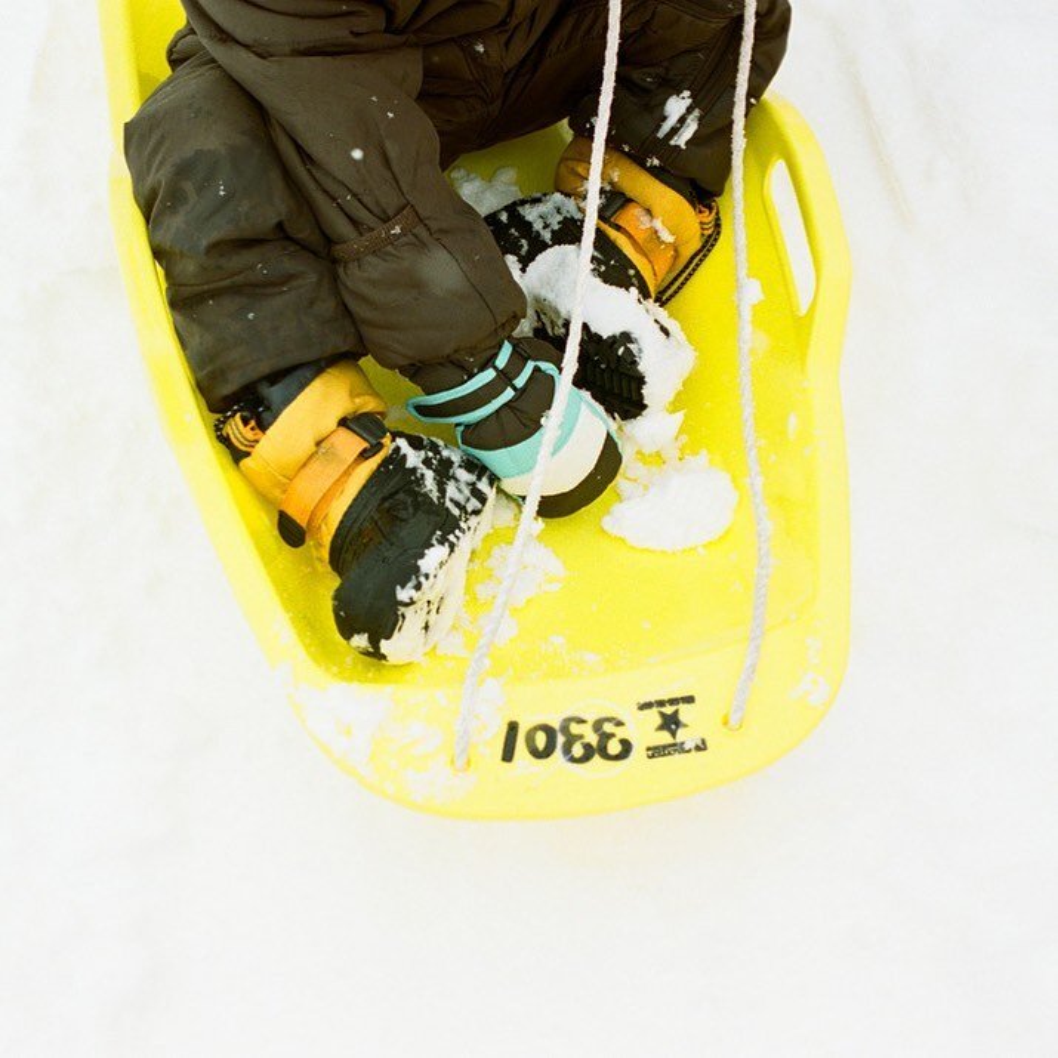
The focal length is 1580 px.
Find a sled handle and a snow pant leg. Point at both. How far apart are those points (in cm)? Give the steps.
Sled handle: pixel (813, 219), depth: about 90.2 cm
Snow pant leg: pixel (230, 233), depth: about 81.1 cm
Gap across the image: about 31.6 cm
Depth gap = 90.2 - 81.1 = 9.1 cm
Straight-line distance = sqrt(gap across the image^2 + depth gap^2) = sqrt(31.6^2 + 9.1^2) = 32.9 cm
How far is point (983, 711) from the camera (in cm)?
93.4
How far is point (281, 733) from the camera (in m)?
0.922
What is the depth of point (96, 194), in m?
1.038
